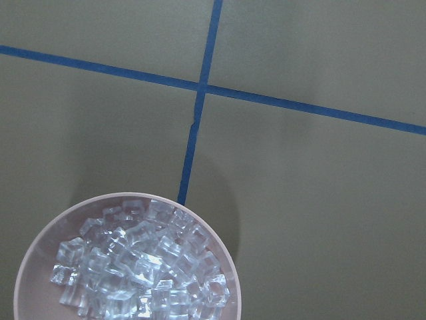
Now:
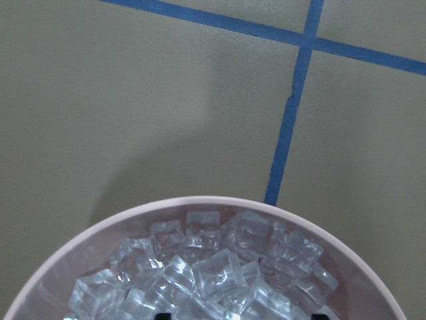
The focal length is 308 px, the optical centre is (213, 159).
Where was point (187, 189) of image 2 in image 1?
[128, 187]
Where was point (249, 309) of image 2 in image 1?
[158, 253]
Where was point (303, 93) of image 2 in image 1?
[201, 121]
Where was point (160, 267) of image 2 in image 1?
[110, 233]
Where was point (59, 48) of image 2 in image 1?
[37, 99]
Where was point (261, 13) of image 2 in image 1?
[171, 70]
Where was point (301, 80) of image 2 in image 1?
[199, 113]
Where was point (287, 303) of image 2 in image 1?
[179, 248]
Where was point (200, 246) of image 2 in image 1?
[131, 219]
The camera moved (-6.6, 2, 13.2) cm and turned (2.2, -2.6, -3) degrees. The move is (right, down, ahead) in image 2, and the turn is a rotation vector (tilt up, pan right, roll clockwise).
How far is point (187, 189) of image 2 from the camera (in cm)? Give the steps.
In image 1: (128, 187)
Lens distortion: small
With the camera's turn undone = (128, 187) rotated by (-2.2, 2.6, 3) degrees = (141, 194)
Shift in x = 141 - 187 = -46 px
Pixels from centre = 141 - 213 = -72 px
Depth = (focal length * move right - pixels from centre * move ahead) / shift = (308 * (-6.6) - (-72) * 13.2) / (-46) = (-2032.8 - (-950.4)) / (-46) = -1082.4 / (-46) = 23.5 cm
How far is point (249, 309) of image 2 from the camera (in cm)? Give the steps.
In image 1: (158, 253)
Lens distortion: small
With the camera's turn undone = (158, 253) rotated by (-2.2, 2.6, 3) degrees = (167, 263)
Shift in x = 167 - 249 = -82 px
Pixels from centre = 167 - 213 = -46 px
Depth = (focal length * move right - pixels from centre * move ahead) / shift = (308 * (-6.6) - (-46) * 13.2) / (-82) = (-2032.8 - (-607.2)) / (-82) = -1425.6 / (-82) = 17.4 cm
